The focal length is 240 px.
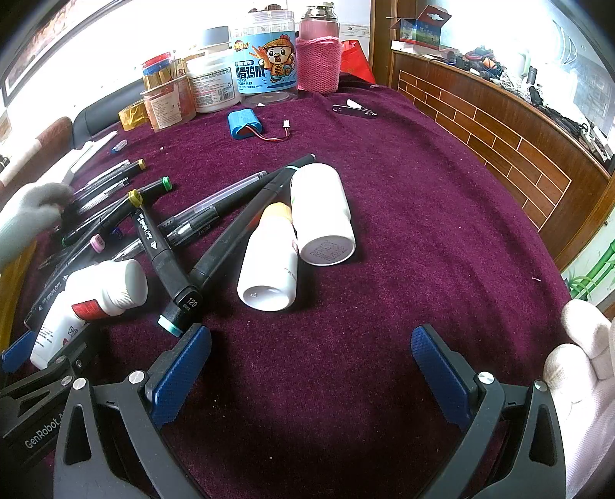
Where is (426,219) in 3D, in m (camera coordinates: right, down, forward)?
(0.089, -0.023, 0.161)

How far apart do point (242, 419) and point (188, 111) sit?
16.40 inches

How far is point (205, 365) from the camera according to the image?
101 mm

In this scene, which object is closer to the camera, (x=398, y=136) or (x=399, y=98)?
(x=398, y=136)

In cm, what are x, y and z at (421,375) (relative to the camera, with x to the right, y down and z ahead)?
(5.6, 6.1, 9.5)

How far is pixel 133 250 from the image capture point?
5.57 inches

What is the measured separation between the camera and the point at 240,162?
215 millimetres

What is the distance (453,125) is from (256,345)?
38.70 inches

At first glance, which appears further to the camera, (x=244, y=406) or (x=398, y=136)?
(x=398, y=136)

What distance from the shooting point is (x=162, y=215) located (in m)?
0.172

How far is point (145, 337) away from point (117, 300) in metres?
0.027

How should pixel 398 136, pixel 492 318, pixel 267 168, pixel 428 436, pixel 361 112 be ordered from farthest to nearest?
1. pixel 361 112
2. pixel 398 136
3. pixel 267 168
4. pixel 492 318
5. pixel 428 436

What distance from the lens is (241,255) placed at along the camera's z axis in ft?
0.454

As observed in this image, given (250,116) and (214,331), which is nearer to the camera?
(214,331)

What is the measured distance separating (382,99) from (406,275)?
306 mm

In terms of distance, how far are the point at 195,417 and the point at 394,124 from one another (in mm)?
344

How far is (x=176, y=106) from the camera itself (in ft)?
0.938

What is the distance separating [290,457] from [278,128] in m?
0.306

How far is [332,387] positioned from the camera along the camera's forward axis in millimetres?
95

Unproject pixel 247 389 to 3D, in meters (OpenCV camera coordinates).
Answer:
(-0.028, 0.065, 0.095)

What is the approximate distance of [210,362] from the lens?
0.102 meters

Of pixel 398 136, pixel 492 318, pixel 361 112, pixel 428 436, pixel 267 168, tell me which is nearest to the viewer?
pixel 428 436

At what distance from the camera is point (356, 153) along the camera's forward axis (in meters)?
0.218
